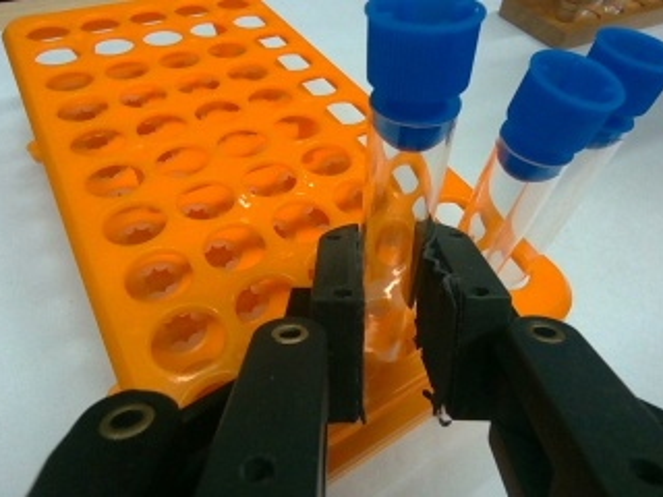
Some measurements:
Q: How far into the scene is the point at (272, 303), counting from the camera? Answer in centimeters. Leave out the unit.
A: 12.8
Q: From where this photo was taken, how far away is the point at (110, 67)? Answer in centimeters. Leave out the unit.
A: 19.6
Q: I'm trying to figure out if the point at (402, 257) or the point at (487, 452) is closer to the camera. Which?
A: point at (402, 257)
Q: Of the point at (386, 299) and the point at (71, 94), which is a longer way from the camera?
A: point at (71, 94)
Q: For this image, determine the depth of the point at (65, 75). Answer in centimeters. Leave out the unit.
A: 18.9
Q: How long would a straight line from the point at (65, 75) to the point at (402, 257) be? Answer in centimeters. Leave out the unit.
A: 17.8
